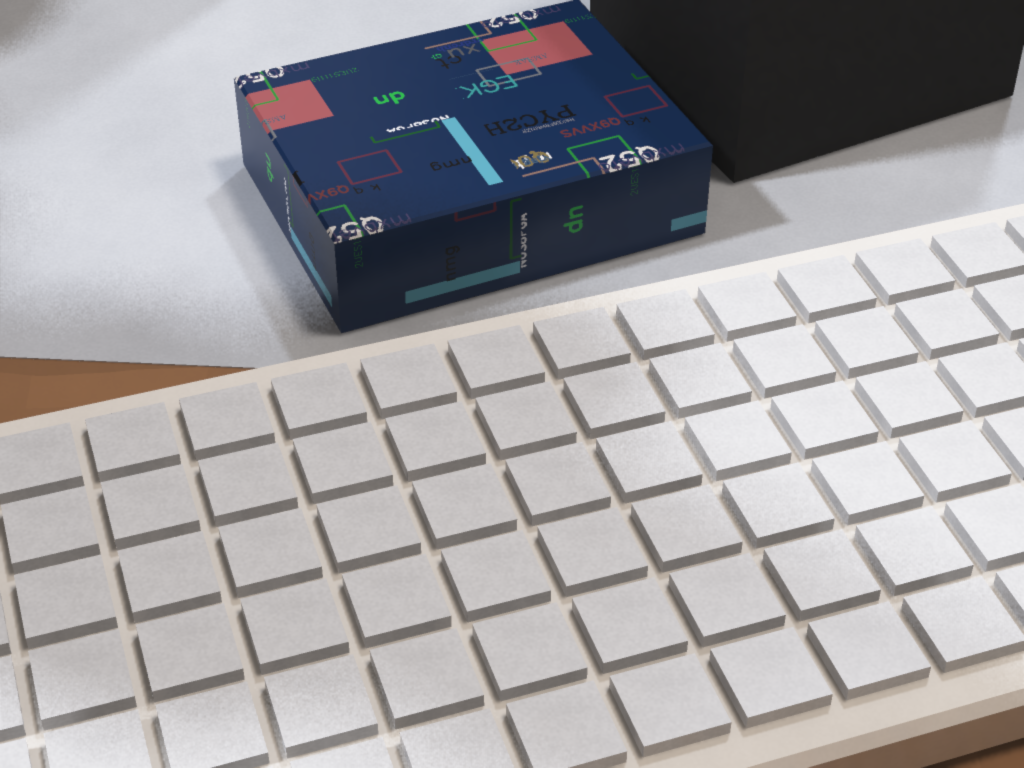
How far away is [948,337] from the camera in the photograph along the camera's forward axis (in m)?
0.39

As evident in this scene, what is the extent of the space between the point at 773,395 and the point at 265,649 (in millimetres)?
120

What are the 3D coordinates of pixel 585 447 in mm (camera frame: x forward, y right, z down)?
(370, 15, 13)

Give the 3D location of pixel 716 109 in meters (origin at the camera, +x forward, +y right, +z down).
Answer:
(0.457, 0.050, -0.067)

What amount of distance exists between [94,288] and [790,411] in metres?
0.17

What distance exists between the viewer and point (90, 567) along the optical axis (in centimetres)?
34.2

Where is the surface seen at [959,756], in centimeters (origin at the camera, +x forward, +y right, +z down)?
(32.9, 7.9, 6.6)

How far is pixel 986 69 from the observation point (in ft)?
1.57

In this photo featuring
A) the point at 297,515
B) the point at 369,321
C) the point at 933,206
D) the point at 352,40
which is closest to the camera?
the point at 297,515

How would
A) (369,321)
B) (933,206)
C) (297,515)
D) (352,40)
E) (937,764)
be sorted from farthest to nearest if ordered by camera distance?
(352,40), (933,206), (369,321), (297,515), (937,764)

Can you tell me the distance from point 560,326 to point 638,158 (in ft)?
0.17

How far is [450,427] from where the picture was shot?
370 millimetres

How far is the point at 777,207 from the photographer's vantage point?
454 millimetres

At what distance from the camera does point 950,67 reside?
47.2 cm

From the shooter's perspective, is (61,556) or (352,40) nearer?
(61,556)

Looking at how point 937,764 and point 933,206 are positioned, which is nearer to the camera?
point 937,764

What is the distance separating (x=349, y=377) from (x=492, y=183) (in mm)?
62

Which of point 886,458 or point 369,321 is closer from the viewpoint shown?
point 886,458

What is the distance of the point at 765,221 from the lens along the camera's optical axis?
1.476 feet

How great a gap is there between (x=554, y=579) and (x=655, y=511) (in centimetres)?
2.4

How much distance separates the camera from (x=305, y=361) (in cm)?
39.0

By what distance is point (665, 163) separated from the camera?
0.43m

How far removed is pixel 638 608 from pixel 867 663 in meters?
0.04
